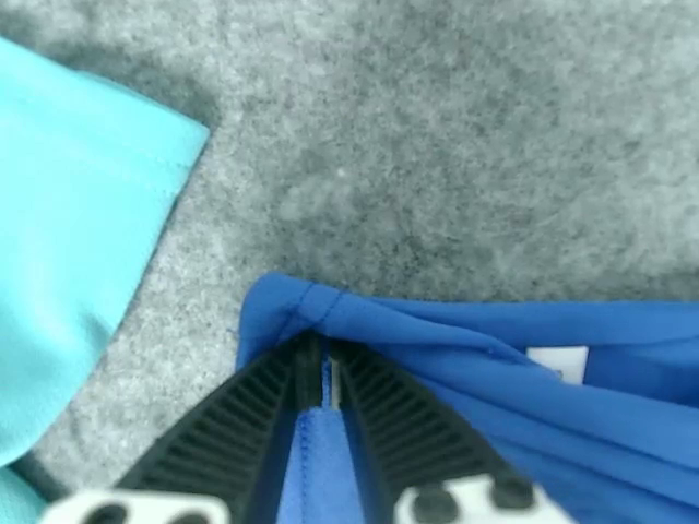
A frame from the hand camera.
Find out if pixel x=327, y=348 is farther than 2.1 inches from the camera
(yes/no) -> Yes.
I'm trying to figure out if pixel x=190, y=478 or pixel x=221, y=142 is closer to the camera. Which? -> pixel x=190, y=478
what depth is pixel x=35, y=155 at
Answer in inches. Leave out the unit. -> 4.1
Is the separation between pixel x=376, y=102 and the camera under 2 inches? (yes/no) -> No.
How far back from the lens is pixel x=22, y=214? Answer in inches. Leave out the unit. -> 4.2
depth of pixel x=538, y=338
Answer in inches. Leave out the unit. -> 4.6
